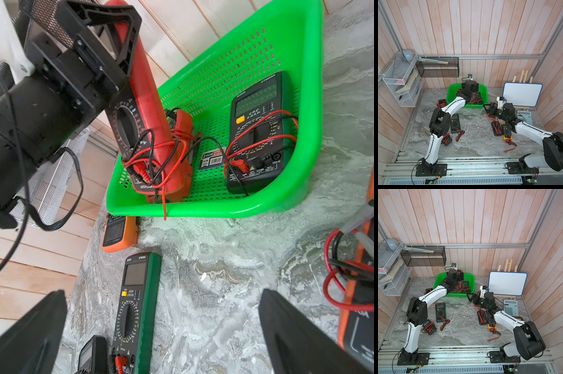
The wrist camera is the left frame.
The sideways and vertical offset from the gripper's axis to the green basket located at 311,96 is 4.9 inches right and 2.8 inches up.
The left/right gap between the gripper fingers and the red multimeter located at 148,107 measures 0.8 inches left.
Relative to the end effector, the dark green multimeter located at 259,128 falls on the right.
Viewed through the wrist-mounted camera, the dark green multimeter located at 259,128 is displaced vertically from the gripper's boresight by 1.0 inches up.
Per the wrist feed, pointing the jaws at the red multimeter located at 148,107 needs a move up.
